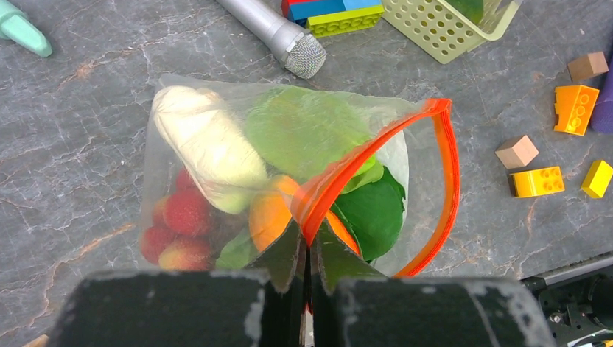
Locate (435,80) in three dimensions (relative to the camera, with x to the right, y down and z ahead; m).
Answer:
(0.169, -0.122, 0.413)

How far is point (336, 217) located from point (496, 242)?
286 mm

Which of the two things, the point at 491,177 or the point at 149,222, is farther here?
the point at 491,177

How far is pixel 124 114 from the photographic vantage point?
333 mm

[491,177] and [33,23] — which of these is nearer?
[33,23]

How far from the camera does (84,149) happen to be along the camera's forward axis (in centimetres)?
32.1

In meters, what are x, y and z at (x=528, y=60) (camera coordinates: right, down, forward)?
(0.322, -0.164, 0.451)

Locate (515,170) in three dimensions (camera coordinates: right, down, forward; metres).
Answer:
(0.281, -0.004, 0.419)

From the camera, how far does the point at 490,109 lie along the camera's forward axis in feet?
1.39

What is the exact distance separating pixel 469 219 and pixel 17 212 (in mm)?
489

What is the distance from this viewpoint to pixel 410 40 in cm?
41.4

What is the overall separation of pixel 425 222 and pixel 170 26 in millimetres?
371

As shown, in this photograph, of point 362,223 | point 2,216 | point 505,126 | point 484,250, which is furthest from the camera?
point 505,126

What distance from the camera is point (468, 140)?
1.351ft

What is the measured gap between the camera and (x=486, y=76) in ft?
1.41

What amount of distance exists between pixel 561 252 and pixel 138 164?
0.54m

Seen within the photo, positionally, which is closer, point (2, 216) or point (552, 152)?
point (2, 216)

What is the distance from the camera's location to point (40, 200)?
1.011 feet

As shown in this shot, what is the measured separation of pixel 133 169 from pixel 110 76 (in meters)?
0.10

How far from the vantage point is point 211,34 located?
1.189ft

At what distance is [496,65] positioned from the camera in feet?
1.43

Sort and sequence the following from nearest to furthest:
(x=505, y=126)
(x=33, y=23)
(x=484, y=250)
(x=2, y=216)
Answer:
(x=2, y=216) → (x=33, y=23) → (x=484, y=250) → (x=505, y=126)

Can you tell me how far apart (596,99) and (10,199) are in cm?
71.8
